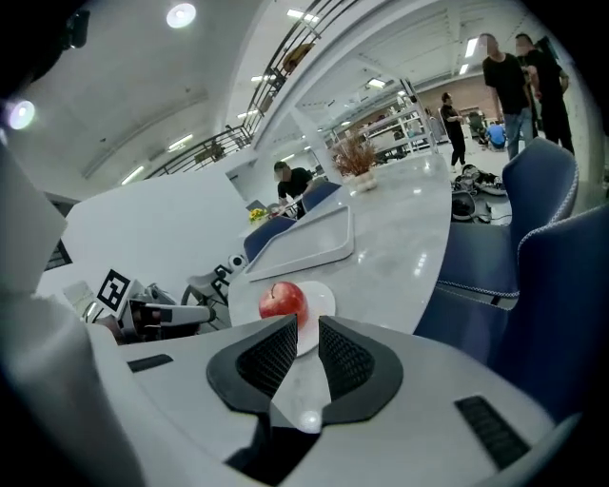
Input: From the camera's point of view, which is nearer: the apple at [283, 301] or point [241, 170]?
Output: apple at [283, 301]
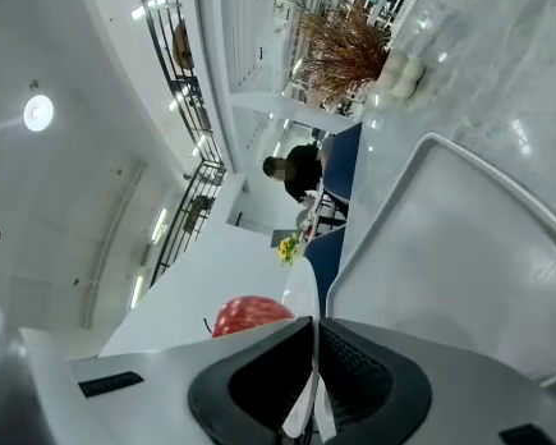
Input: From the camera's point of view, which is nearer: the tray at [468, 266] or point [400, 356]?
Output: point [400, 356]
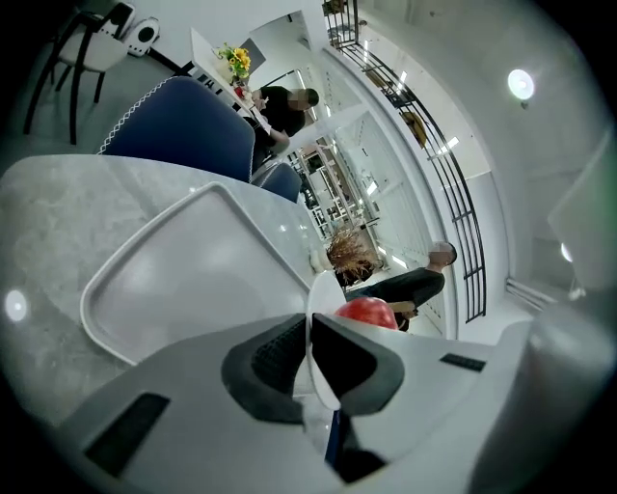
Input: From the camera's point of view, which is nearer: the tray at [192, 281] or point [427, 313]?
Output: tray at [192, 281]
